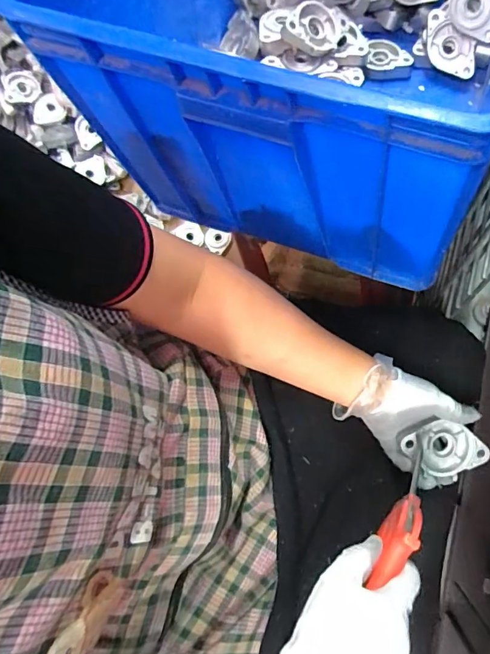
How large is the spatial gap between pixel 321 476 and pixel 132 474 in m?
0.266

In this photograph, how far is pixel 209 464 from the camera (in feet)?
1.346

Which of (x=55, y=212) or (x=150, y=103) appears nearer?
(x=55, y=212)

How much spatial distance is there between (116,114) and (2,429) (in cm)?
34.1

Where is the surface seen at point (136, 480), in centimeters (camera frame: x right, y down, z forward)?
(-6.0, 9.5, 29.9)

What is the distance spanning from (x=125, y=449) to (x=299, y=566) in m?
0.290

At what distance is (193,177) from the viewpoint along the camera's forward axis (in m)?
0.499

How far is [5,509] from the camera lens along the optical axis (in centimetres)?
21.7

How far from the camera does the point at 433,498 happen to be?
719 mm

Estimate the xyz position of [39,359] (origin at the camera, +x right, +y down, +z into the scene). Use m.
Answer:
(-0.092, 0.014, 0.236)

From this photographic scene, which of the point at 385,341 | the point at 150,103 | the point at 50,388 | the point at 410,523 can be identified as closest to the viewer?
the point at 50,388

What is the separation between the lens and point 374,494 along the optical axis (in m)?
0.499

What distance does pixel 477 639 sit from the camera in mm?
622

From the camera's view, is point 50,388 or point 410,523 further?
point 410,523

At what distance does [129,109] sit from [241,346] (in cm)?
24.2

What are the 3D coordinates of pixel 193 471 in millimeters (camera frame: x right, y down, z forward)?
(-35, 123, 403)

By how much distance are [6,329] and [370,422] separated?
352mm

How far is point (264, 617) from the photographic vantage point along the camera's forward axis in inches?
18.75

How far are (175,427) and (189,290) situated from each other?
4.73 inches

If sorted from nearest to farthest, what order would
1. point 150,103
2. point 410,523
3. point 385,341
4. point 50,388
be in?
point 50,388
point 410,523
point 150,103
point 385,341

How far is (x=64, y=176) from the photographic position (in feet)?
1.031

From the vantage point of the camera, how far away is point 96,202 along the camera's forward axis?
1.121ft

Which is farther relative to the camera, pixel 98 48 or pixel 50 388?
pixel 98 48
